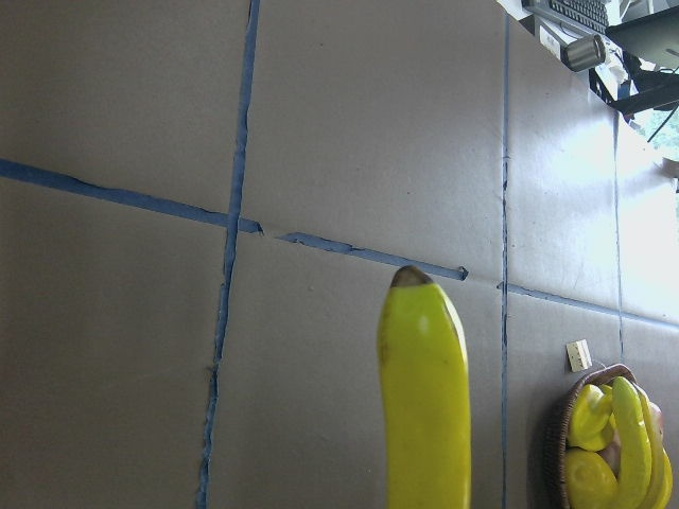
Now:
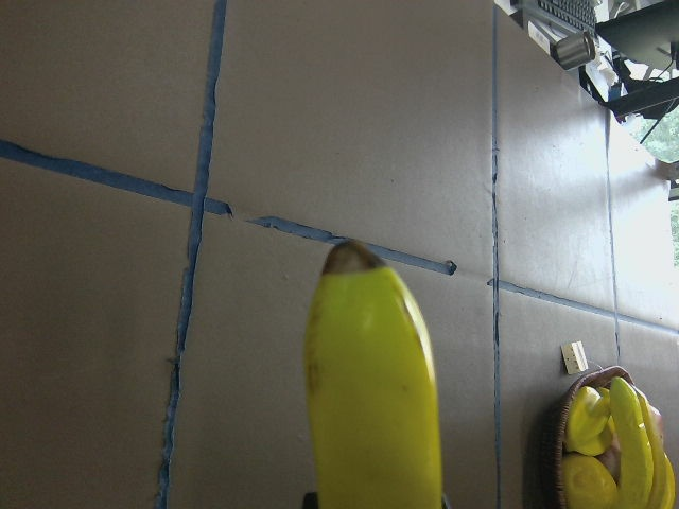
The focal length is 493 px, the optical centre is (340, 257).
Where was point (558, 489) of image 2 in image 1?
[561, 482]
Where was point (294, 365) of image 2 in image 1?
[318, 370]
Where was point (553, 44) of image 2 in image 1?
[563, 46]
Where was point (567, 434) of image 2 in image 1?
[570, 430]
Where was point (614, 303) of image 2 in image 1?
[619, 302]
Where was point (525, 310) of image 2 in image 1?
[532, 311]
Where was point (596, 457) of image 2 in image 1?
[598, 452]
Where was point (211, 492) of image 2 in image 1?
[246, 486]
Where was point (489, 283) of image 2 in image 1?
[498, 287]
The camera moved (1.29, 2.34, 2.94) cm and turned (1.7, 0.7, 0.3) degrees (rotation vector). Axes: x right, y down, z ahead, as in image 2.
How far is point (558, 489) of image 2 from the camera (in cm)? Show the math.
In image 1: (561, 482)
Lens distortion: small
With the camera's turn undone = (561, 482) rotated by (-1.7, -0.7, -0.3) degrees = (558, 497)
Disparity in y = 497 − 489 = 8 px, too small to triangulate
Estimated depth ≈ 56.6 cm
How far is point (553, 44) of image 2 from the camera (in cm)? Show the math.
In image 1: (563, 46)
Lens distortion: small
With the camera's turn undone = (563, 46) rotated by (-1.7, -0.7, -0.3) degrees = (552, 63)
Disparity in y = 63 − 44 = 19 px
Pixels from centre = 63 − 257 = -194 px
Depth = (focal length × move down − pixels from centre × move ahead) / disparity = (493 × 2.34 − (-194) × 2.94) / 19 = (1153.62 − (-570.36)) / 19 = 1723.98 / 19 = 90.7 cm
